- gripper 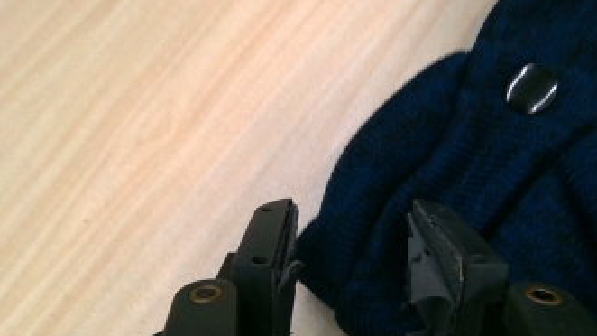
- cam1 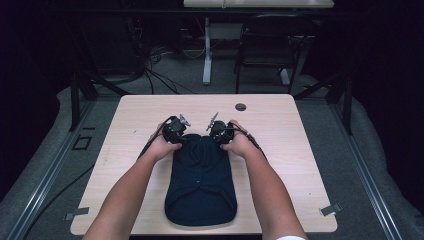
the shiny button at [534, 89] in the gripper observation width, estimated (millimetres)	12
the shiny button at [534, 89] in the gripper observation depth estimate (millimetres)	100
